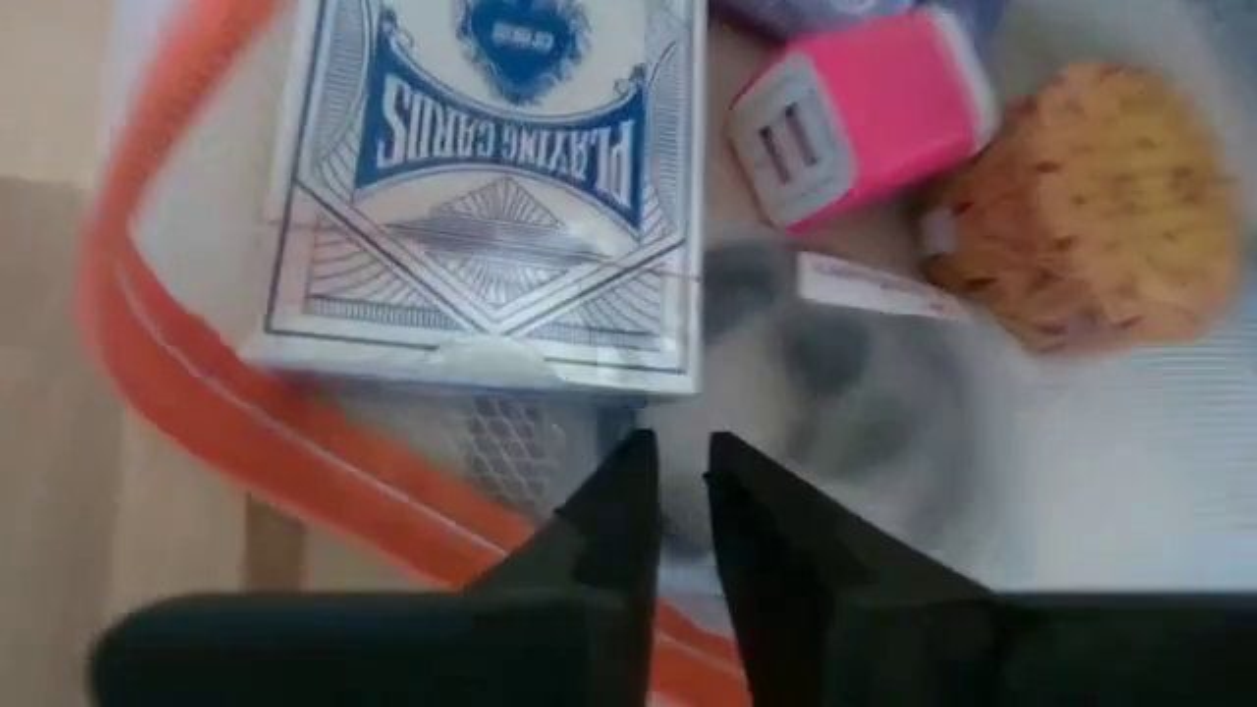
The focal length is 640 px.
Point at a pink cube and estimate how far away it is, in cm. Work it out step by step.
Pixel: (853, 118)
Endpoints: (738, 162), (978, 59)
Span in pixels = √((978 - 738)² + (162 - 59)²) = 261 px
Physical span ≈ 5.0 cm
Depth = focal length × physical span / span in pixels = 640 × 5.0 / 261 = 12.3 cm
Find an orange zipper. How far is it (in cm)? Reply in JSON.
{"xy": [217, 442], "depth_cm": 9.8}
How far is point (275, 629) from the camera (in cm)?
3.3
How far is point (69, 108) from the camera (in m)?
0.098
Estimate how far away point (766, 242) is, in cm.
13.8
